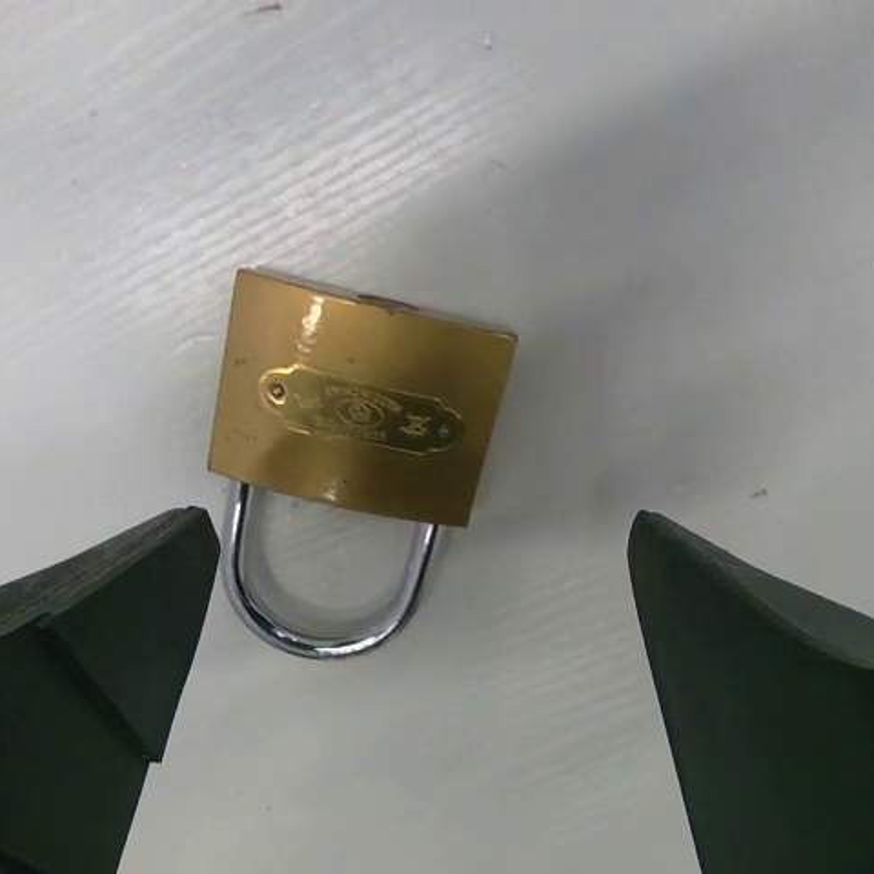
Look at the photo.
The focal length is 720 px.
the padlock real width = 6.5 cm
the padlock distance from lens = 16.7 cm
